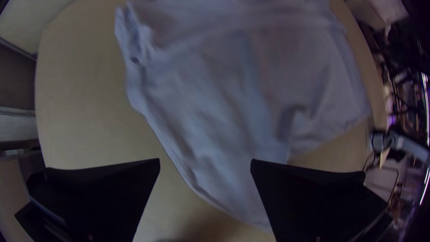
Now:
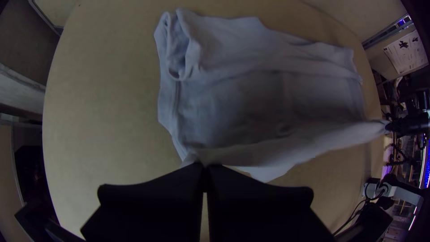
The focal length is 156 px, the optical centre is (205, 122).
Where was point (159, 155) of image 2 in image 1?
[140, 141]
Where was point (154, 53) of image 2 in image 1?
[118, 49]
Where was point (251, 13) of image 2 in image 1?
out of view
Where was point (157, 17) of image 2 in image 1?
[113, 14]
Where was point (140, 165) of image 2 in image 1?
[126, 155]
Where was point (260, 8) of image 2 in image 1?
out of view
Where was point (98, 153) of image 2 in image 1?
[90, 154]
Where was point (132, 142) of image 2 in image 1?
[114, 135]
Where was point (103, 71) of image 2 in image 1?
[78, 80]
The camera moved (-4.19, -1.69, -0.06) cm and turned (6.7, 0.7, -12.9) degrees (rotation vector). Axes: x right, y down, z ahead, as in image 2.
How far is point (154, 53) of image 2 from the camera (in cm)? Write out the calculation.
Match in image 1: (118, 49)
Lens distortion: too large to triangulate
Depth: about 24.1 cm
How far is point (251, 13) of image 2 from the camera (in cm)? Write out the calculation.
Match in image 1: out of view, so can't triangulate
Depth: about 28.8 cm
